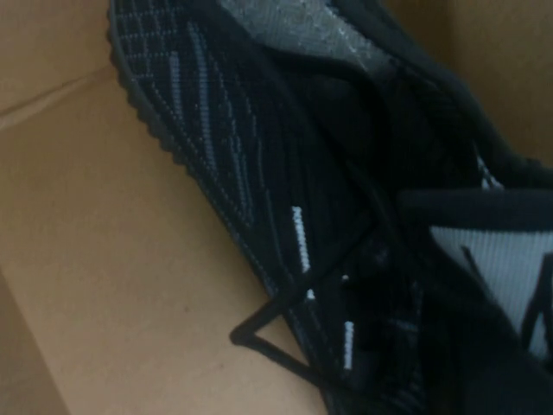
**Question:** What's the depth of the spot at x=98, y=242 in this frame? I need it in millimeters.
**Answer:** 238 millimeters

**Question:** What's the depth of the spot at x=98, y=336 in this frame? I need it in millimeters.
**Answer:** 233 millimeters

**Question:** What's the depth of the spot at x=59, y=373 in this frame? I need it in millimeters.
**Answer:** 229 millimeters

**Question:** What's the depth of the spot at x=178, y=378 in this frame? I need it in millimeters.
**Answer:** 232 millimeters

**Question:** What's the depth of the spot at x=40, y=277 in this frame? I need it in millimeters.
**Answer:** 235 millimeters

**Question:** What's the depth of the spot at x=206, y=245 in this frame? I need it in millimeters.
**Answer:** 241 millimeters

